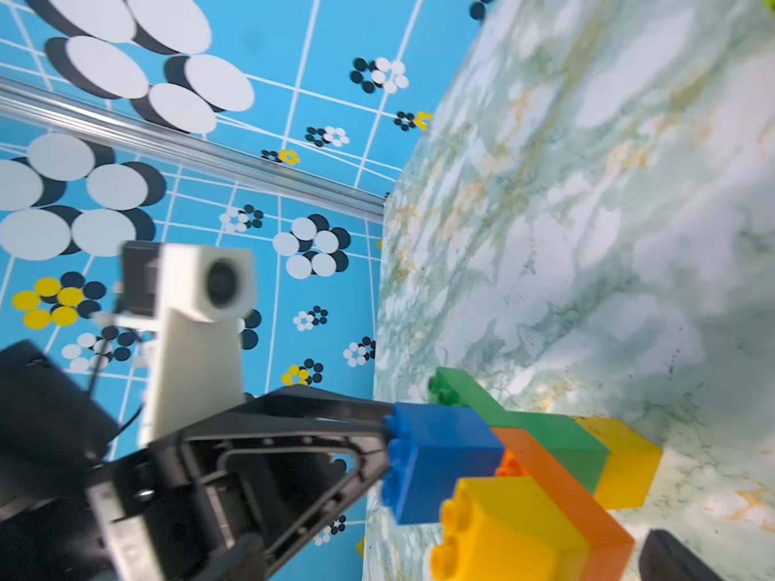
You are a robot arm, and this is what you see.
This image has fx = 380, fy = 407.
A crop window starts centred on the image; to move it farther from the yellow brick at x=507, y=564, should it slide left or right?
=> left
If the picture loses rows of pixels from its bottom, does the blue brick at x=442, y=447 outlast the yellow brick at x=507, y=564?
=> yes
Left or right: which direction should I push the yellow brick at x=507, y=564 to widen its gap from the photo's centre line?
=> right
